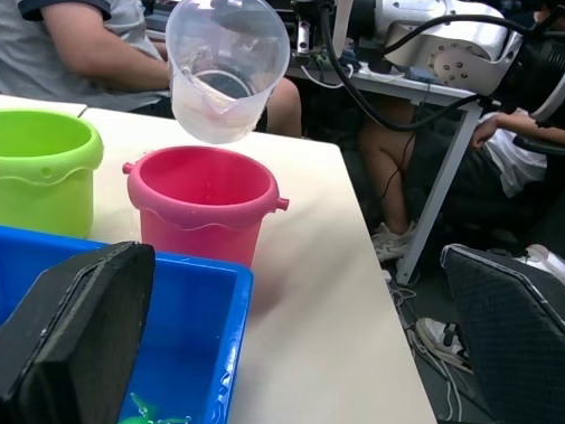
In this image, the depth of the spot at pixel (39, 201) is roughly 34.5 cm.
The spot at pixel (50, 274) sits 7.1 cm from the camera.
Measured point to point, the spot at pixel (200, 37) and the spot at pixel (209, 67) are 2.8 cm apart.
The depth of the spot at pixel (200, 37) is 37.0 cm.
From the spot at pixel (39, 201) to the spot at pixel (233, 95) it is 18.2 cm.
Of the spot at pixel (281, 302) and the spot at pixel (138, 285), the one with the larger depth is the spot at pixel (281, 302).
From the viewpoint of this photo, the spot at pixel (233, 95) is 39.5 cm away.
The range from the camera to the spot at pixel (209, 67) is 39.1 cm.
